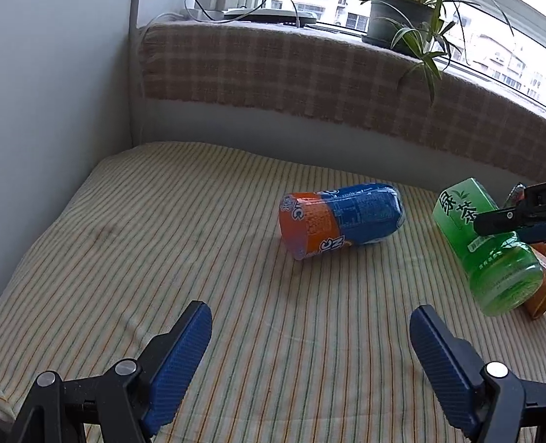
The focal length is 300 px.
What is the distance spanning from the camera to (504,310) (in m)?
0.189

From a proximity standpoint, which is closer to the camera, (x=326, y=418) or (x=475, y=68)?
(x=326, y=418)

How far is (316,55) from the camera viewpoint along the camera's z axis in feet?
1.327

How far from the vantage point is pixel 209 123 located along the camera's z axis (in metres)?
0.496

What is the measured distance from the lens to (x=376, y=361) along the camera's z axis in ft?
0.709

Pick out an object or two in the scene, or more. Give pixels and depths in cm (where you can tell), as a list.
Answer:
- white wall (12, 112)
- green cup (486, 246): 19.9 cm
- potted plant (400, 19)

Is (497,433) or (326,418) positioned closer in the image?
(497,433)

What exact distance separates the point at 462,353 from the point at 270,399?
158mm

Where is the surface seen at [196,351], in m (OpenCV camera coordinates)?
(-0.028, 0.045, 0.097)

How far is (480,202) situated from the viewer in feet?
0.716

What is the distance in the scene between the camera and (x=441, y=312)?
26.0 cm

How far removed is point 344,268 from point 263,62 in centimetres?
33.0

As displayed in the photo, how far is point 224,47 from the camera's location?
1.360 feet

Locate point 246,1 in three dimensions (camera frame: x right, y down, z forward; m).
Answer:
(-0.126, -0.831, 0.930)

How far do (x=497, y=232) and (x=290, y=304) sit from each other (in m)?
0.183

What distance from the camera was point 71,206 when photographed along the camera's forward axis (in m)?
0.322

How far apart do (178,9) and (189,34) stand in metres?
0.195

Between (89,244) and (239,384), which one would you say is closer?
(239,384)
